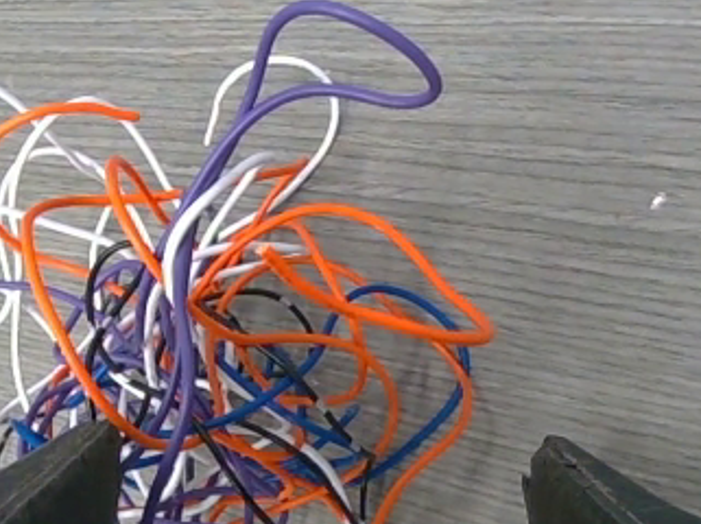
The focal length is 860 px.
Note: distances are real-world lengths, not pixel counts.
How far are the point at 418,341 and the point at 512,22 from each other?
79 millimetres

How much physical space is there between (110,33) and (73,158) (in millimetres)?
47

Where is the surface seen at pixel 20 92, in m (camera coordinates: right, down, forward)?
(-0.107, -0.054, 0.281)

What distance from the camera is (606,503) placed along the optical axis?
0.11 m

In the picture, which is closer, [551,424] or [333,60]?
[551,424]

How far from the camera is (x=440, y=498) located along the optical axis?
19.5 centimetres

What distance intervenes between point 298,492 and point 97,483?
0.226 ft

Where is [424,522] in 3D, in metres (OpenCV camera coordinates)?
(0.017, 0.061, 0.195)

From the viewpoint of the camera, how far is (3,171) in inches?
10.95

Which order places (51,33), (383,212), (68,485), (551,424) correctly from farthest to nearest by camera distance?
(51,33), (383,212), (551,424), (68,485)

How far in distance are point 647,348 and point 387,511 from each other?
69mm

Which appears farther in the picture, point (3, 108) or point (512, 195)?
point (3, 108)

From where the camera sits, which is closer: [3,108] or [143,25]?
[143,25]

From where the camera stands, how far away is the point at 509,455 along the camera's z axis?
19.0 cm

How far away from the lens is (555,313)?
0.19 m

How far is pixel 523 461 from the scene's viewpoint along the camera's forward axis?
7.41 inches

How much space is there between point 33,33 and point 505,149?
167 mm

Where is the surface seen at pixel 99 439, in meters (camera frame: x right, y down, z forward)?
(-0.041, 0.029, 0.136)

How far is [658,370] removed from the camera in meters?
0.18

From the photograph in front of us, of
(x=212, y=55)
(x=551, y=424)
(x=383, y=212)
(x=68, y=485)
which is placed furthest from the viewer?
(x=212, y=55)

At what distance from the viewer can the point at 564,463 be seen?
126 millimetres

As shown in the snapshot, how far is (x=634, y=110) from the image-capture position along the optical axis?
7.60 inches

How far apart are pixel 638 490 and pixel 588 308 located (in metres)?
0.08
